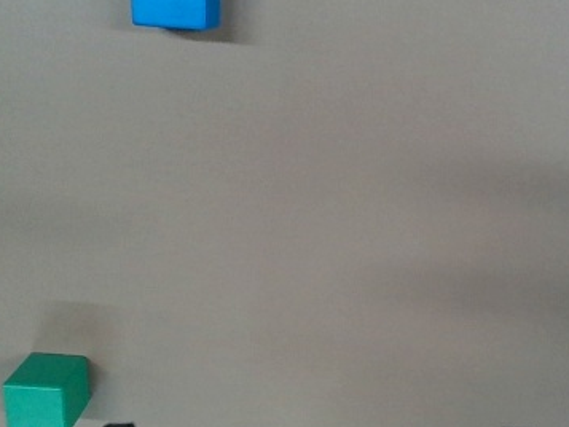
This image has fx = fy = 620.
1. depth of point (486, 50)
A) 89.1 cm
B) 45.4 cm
B)
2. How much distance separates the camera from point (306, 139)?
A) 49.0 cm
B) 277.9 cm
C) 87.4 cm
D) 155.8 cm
A)
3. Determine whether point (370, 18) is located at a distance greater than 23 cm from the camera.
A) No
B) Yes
B)
